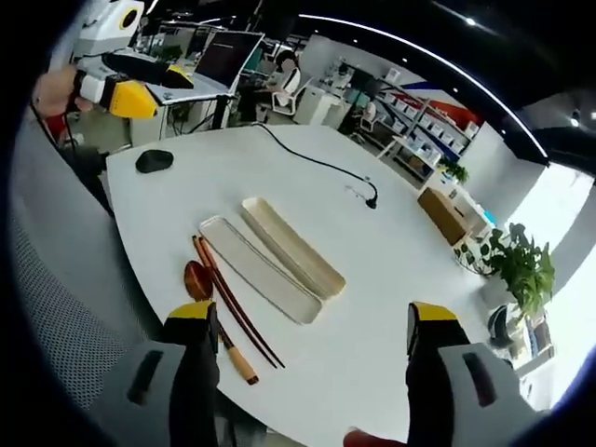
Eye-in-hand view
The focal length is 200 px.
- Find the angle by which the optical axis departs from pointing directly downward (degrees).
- 49°
